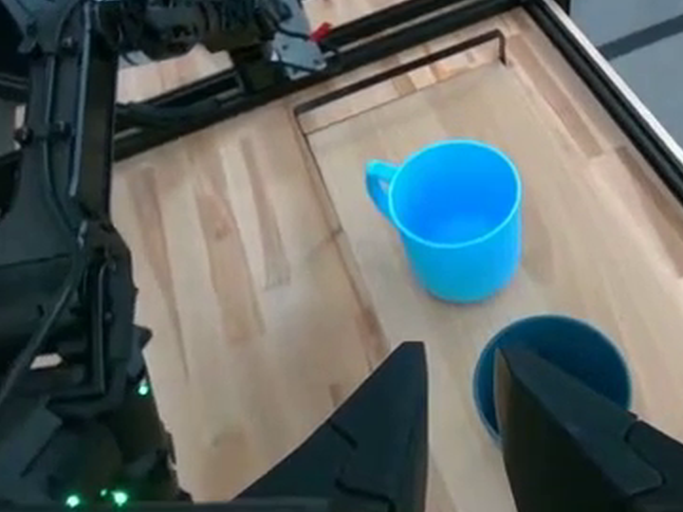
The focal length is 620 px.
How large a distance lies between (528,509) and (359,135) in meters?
0.51

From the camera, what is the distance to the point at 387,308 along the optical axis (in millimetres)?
466

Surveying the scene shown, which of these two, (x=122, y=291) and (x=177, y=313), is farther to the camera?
(x=177, y=313)

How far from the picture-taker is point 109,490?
13.01 inches

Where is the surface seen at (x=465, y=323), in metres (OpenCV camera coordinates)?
(0.091, 0.049, 0.442)

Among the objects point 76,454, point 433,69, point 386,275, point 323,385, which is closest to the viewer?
point 76,454

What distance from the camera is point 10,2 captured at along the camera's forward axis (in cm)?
185.7

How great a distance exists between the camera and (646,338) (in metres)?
0.40

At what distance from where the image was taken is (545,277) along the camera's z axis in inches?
17.53

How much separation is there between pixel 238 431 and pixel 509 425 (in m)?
0.55

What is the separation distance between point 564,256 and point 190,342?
1.331 feet

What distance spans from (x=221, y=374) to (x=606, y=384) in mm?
428

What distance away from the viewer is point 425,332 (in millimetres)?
447

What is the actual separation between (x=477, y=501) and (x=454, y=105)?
347 mm

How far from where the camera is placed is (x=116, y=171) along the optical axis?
0.85 metres

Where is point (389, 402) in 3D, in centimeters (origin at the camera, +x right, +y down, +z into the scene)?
(0.6, 1.9, 7.9)

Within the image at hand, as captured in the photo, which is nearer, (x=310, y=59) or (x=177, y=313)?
(x=177, y=313)

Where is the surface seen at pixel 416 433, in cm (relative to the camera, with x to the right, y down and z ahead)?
(0.9, 2.2, 7.6)

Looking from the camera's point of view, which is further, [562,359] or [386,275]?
[386,275]

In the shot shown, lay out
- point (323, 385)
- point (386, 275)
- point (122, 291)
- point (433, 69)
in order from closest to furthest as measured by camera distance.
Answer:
point (122, 291) < point (386, 275) < point (323, 385) < point (433, 69)

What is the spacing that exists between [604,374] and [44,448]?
0.885ft

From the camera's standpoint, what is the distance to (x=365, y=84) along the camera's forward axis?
0.81 metres

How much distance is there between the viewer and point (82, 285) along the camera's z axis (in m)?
0.32
